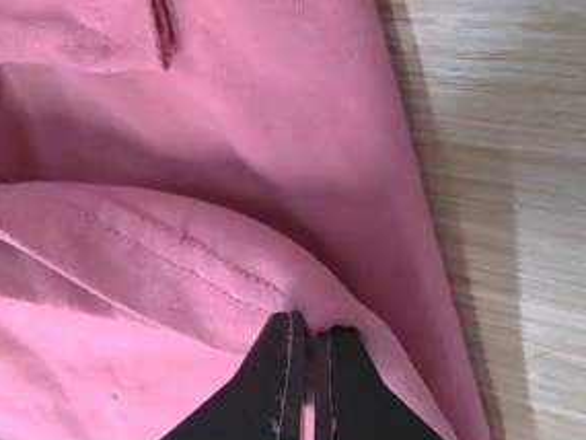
### What's the distance from my viewpoint to pixel (251, 399), in centimetres? A rough figure will do. Number only.
10

### What depth would a depth sensor at the camera report for pixel (317, 354), in centimetres? A rough figure will do. Number only.
12

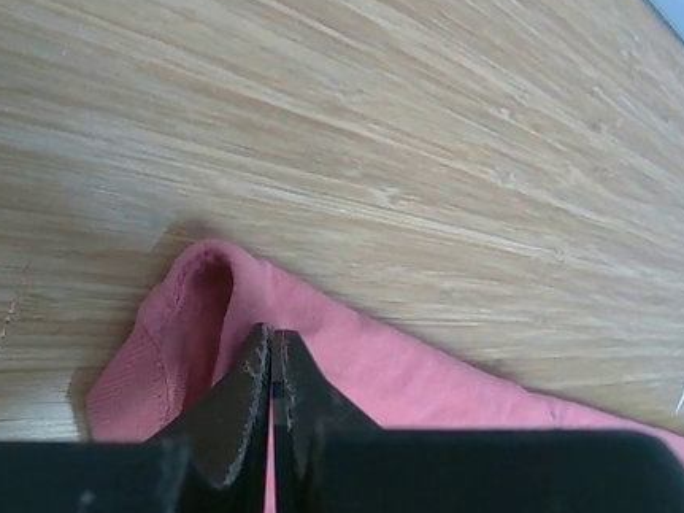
### What's the distance from my viewpoint to pixel (484, 113), in centimetres? A rough figure will do. Number only.
21

### What depth would a depth sensor at the camera report for pixel (192, 61), in centimetres? A rough figure will do. Number only.
13

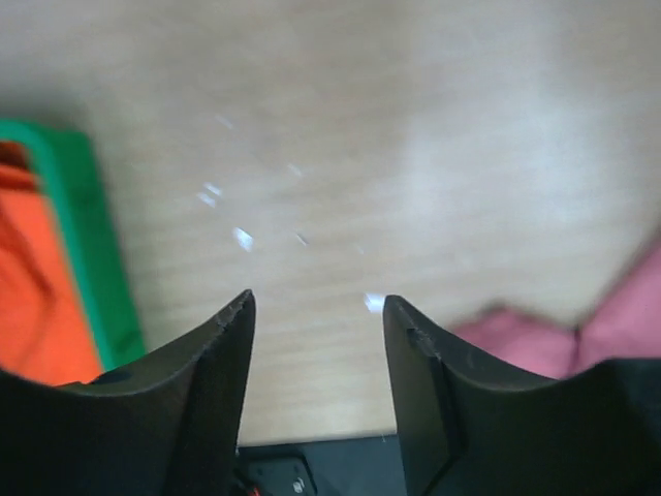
### What's the distance from my viewpoint to pixel (79, 70), in centimetres? A rough figure will do. Number only.
29

### What depth would a depth sensor at the camera report for pixel (419, 445), in centimetres? A rough figure will do. Number only.
10

